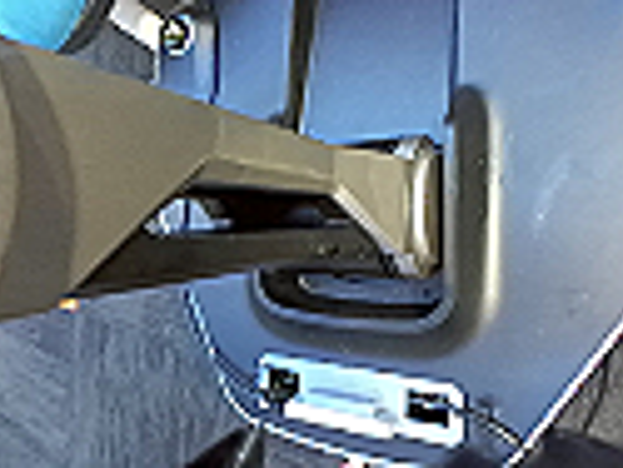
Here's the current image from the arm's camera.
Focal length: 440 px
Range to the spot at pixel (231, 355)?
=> In camera coordinates, the spot at pixel (231, 355) has a depth of 51 centimetres.
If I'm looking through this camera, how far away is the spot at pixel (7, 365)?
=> The camera is separated from the spot at pixel (7, 365) by 145 centimetres.
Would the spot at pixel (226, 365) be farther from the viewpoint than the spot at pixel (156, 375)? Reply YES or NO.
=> NO.
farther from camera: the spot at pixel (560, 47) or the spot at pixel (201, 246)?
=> Comparing the spot at pixel (560, 47) with the spot at pixel (201, 246), the object at greater depth is the spot at pixel (560, 47).
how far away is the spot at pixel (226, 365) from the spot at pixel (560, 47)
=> In the real scene, the spot at pixel (560, 47) and the spot at pixel (226, 365) are separated by 47 centimetres, point to point.
